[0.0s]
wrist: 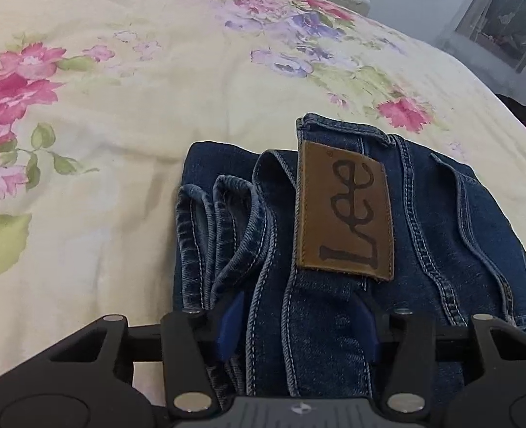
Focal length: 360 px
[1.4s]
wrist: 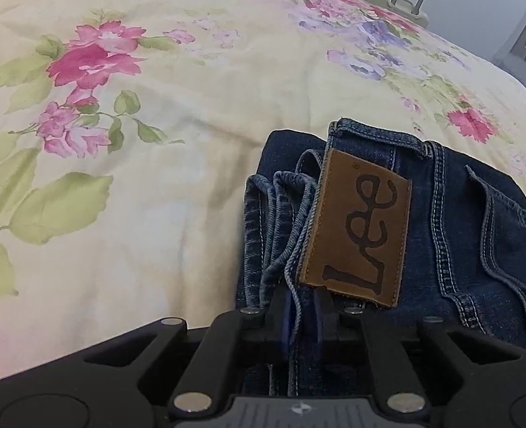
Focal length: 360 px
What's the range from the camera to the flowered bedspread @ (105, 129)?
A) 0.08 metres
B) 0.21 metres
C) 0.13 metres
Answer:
B
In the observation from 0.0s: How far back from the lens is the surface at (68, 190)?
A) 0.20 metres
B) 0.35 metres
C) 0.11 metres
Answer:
A
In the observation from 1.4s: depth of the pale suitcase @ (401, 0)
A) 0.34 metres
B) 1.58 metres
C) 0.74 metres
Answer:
B
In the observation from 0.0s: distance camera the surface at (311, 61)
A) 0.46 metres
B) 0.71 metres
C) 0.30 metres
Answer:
A
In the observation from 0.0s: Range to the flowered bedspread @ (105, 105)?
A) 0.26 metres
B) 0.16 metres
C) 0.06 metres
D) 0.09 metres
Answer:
A
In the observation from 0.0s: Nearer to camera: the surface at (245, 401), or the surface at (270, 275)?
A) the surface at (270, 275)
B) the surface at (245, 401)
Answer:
B
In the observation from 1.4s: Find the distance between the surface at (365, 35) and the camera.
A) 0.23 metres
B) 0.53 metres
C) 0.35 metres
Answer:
B
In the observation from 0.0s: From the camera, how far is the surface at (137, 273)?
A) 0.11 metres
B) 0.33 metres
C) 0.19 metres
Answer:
C
